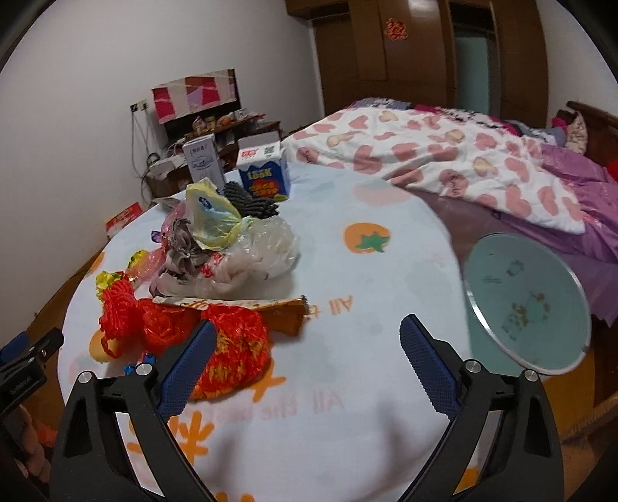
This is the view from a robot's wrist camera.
is the surface at (x=401, y=185) closer than 200 cm to the camera
Reply YES or NO.

YES.

Distance of the surface at (x=370, y=242) from the lens in centimeters? No need to be exact.

26 cm.

Let me know the depth of the surface at (x=431, y=202). Use centimeters. No need to be exact.

68 cm.

From where this photo was taken, how far away is the surface at (x=345, y=250) in centimeters? No need to be exact.

27 cm.

Give me the depth of the surface at (x=281, y=297). Use centimeters. No need to be exact.

23 cm.

Could you work out the distance between the surface at (x=401, y=185) and the surface at (x=396, y=377) in centimeters? No need to be exact.

69 cm.

